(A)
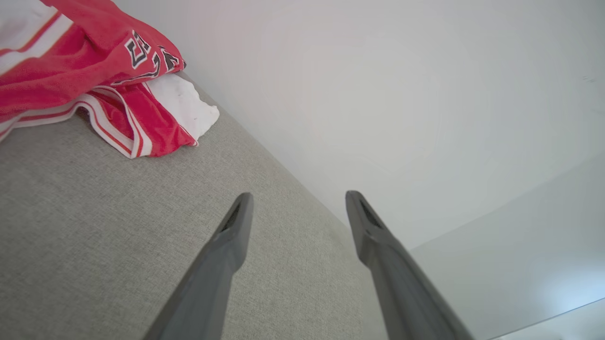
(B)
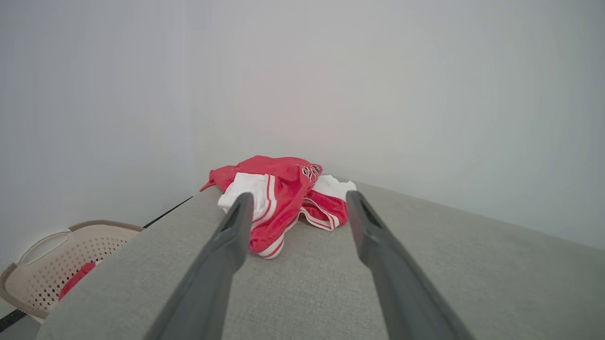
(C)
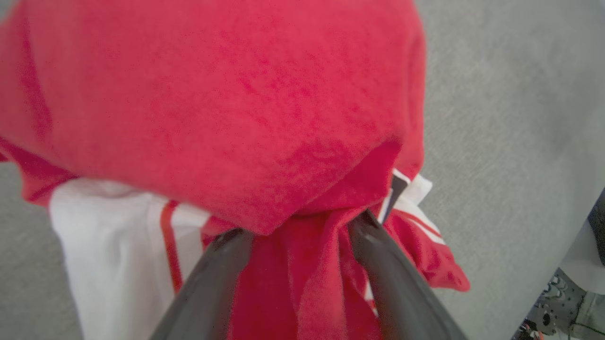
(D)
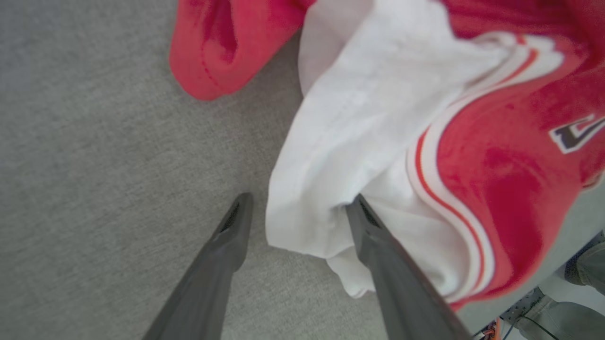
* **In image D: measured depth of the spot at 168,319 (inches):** 2.0
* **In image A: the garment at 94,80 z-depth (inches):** 6.7
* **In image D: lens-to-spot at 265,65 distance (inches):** 3.6
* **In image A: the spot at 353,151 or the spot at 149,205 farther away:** spot at 353,151
